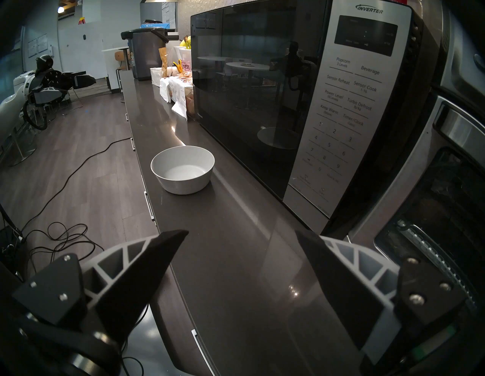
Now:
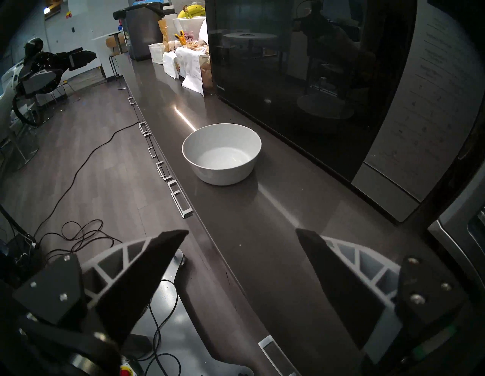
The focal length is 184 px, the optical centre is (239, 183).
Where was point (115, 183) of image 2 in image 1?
[104, 191]
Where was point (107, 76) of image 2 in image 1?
[112, 88]
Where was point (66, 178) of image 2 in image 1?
[59, 181]
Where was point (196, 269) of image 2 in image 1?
[170, 282]
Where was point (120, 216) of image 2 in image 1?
[105, 223]
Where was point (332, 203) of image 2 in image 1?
[264, 216]
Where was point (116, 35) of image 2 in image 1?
[125, 50]
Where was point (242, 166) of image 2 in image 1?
[196, 179]
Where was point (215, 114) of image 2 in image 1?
[195, 138]
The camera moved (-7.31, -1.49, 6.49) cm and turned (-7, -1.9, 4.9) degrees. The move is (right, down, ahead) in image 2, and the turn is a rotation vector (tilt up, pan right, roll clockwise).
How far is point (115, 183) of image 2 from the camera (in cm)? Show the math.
In image 1: (104, 191)
Lens distortion: too large to triangulate
Estimated depth ≈ 154.0 cm
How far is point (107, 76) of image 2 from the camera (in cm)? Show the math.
In image 1: (112, 88)
Lens distortion: too large to triangulate
Estimated depth ≈ 363.7 cm
